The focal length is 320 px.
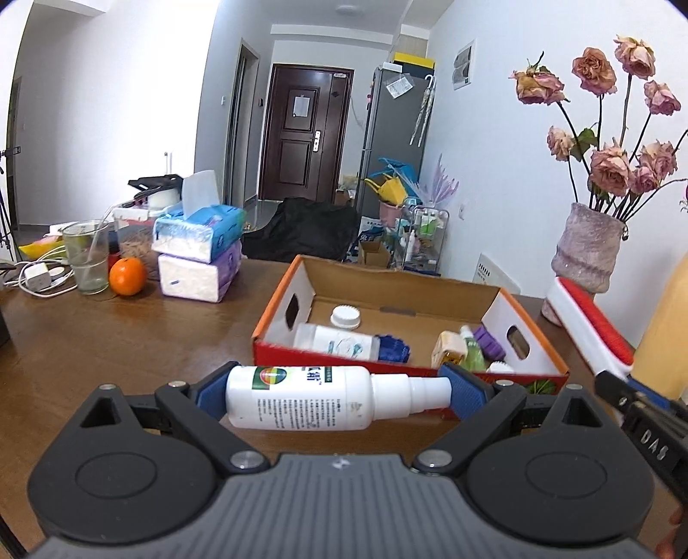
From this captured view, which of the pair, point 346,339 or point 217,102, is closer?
point 346,339

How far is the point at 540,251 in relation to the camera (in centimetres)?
102.6

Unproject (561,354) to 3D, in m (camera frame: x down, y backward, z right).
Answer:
(0.113, -0.443, 0.367)

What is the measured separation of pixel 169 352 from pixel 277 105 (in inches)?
182.09

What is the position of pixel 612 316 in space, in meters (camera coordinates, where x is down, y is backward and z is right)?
(0.078, -0.623, 0.711)

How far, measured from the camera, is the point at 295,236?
175.4cm

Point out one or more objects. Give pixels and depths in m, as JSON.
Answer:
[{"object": "door", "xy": [300, 137], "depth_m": 4.252}, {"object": "wooden table", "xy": [128, 339], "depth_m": 0.334}]

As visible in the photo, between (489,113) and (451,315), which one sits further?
(489,113)

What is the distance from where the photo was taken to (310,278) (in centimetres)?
48.3

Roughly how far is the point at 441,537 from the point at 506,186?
1.551 m

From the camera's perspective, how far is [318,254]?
64.71 inches

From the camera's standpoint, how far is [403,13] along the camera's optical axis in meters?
2.539

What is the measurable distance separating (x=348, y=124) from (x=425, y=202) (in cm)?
263.7

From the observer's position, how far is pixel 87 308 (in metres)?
0.369

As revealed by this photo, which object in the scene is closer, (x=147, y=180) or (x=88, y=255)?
(x=88, y=255)

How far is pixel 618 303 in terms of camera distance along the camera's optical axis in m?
0.611

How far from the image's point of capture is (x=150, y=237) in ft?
1.455

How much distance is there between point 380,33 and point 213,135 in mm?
2728
